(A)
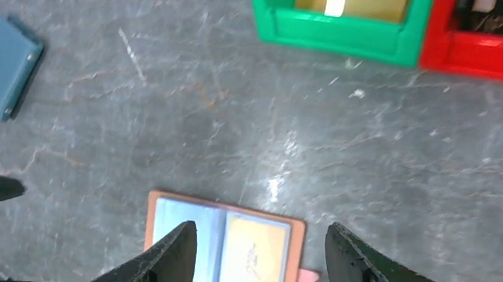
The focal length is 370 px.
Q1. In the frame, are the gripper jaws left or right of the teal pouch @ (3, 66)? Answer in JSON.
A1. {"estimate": "right"}

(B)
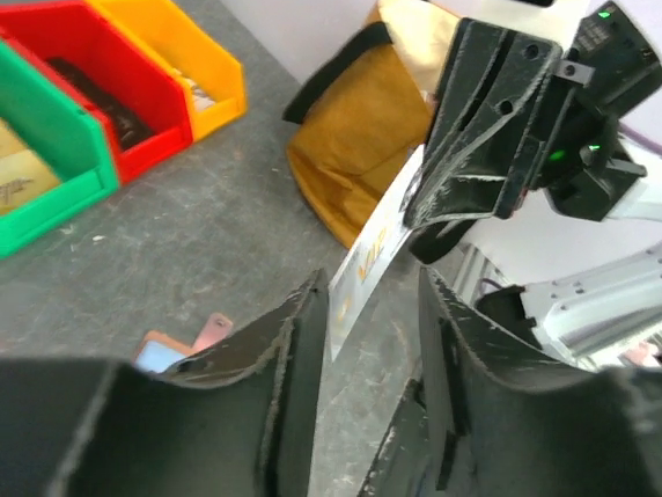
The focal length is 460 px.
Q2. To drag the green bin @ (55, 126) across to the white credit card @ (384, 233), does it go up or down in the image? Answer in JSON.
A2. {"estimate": "down"}

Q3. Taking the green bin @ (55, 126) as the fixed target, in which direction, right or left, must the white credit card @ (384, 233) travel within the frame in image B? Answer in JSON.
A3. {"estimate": "left"}

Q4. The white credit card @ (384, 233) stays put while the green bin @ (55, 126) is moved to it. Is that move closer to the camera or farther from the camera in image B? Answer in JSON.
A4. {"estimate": "closer"}

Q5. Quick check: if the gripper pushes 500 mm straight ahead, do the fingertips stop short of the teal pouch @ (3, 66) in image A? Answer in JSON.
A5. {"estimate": false}

